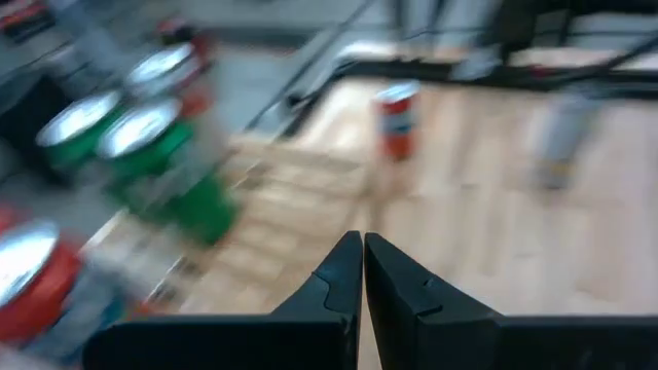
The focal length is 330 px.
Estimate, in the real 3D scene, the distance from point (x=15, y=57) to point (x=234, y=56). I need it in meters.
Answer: About 1.561 m
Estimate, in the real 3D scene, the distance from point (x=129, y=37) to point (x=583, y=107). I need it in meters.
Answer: About 4.129 m
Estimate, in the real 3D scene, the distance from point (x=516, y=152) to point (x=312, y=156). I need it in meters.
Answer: About 0.378 m
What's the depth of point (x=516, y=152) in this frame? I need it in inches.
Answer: About 21.9 in
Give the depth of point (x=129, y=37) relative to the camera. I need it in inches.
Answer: About 134.5 in
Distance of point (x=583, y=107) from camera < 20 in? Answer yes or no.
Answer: Yes
